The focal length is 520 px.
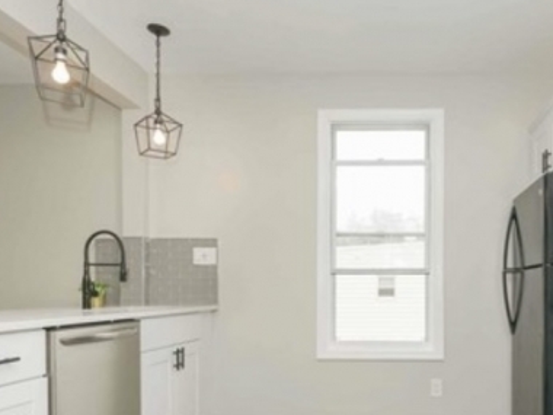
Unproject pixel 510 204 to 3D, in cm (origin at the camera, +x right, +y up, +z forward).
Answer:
(162, 3, 342)

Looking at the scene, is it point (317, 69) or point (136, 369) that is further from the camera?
point (317, 69)

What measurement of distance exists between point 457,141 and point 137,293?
8.23ft

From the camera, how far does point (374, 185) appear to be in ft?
12.5

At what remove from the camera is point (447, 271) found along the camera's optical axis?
348 centimetres

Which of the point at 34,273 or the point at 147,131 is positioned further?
the point at 34,273

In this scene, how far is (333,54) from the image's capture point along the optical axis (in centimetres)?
352

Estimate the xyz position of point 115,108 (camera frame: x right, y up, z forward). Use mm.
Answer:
(-1111, 696, 4228)

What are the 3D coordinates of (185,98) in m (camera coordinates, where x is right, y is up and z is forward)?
(-0.60, 0.76, 4.06)

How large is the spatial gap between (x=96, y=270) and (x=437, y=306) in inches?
97.1

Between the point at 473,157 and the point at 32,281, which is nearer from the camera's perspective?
the point at 473,157

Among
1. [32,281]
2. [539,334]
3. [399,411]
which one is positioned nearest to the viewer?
[539,334]

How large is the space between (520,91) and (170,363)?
2.91m

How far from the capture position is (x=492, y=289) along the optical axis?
3.38 metres

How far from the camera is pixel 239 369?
375cm

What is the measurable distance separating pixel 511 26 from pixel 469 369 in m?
2.20

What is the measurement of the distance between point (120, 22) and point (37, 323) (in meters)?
1.89

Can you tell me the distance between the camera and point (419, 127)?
373 centimetres

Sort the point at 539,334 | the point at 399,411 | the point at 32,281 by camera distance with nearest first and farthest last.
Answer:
1. the point at 539,334
2. the point at 399,411
3. the point at 32,281

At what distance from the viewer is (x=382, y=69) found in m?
3.66

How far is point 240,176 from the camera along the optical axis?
12.8 ft

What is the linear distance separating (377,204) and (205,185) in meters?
1.24

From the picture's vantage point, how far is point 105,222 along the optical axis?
4.25 m
